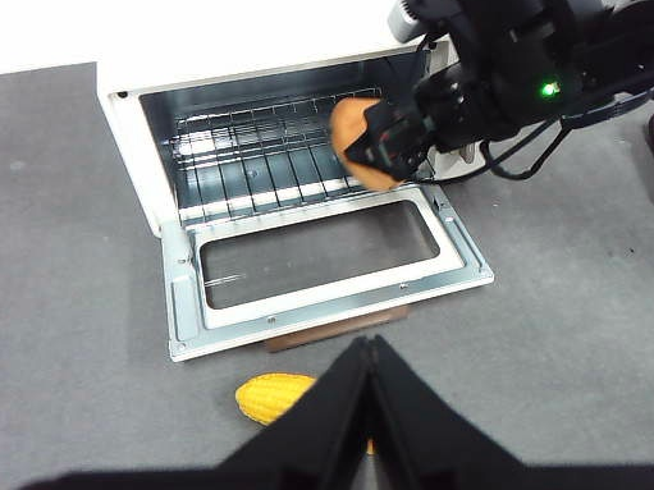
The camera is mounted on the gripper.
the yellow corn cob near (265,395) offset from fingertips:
Left 8.2 centimetres / down 20.9 centimetres / forward 28.4 centimetres.
